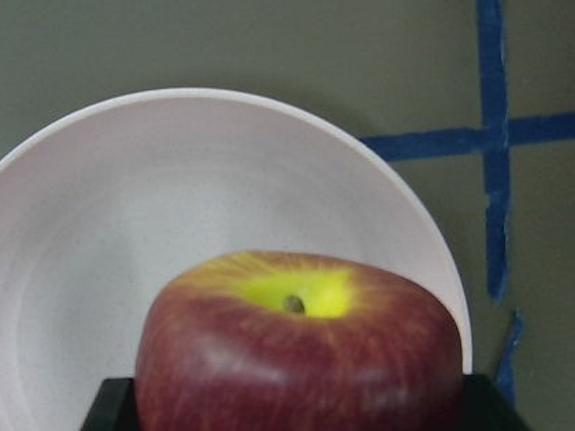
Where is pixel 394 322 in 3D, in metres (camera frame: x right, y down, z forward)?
(0.021, 0.021, 0.127)

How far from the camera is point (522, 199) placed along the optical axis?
251 mm

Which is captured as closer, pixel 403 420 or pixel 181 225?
pixel 403 420

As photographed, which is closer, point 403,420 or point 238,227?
point 403,420

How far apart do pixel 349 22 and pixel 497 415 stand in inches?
6.18

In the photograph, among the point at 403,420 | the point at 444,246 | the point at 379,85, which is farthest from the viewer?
the point at 379,85

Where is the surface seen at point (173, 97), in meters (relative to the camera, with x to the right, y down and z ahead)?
(-0.038, -0.039, 0.212)

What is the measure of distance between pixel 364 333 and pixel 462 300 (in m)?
0.11

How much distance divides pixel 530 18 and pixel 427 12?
38mm

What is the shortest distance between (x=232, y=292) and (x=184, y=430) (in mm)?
31

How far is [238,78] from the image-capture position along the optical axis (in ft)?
0.78

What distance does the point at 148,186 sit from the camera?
234mm

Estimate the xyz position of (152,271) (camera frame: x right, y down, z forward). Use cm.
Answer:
(-5.1, 2.1, 24.1)

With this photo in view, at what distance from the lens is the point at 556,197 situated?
25.1 cm

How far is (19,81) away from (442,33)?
0.16 m

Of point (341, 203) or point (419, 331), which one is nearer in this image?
point (419, 331)

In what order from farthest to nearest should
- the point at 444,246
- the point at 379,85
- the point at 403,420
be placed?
the point at 379,85
the point at 444,246
the point at 403,420

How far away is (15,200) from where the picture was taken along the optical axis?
21.9 centimetres

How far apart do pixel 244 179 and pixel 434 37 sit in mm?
87

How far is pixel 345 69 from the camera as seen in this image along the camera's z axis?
0.789 ft

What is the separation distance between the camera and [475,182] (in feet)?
0.82

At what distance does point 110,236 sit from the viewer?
9.33 inches

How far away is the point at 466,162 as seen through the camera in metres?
0.25
